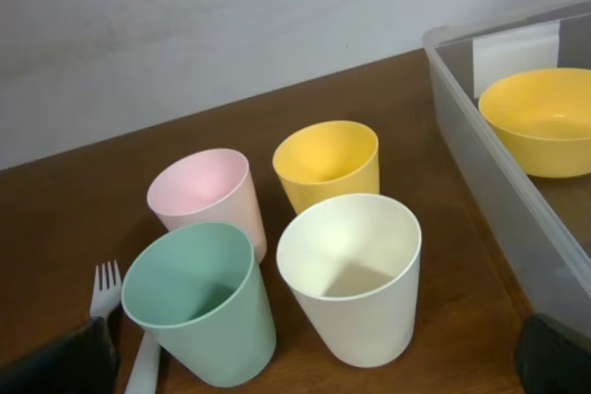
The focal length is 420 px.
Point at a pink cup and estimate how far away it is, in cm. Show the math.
Pixel: (202, 192)
Edges: (158, 174), (258, 209)
Apparent span = √((258 − 158)² + (209 − 174)²) = 106 px
True span ≈ 8.1 cm
Distance from the camera = focal length × true span ÷ apparent span = 420 × 8.1 ÷ 106 = 32.1 cm
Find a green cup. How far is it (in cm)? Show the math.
Pixel: (196, 303)
Edges: (152, 243), (273, 353)
Apparent span = √((273 − 152)² + (353 − 243)²) = 164 px
True span ≈ 10.3 cm
Distance from the camera = focal length × true span ÷ apparent span = 420 × 10.3 ÷ 164 = 26.4 cm
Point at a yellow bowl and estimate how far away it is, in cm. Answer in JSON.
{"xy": [561, 112], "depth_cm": 39.1}
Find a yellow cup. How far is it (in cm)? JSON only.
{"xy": [325, 157], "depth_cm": 33.7}
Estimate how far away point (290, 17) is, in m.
0.56
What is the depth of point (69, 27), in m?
0.52
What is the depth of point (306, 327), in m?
0.29
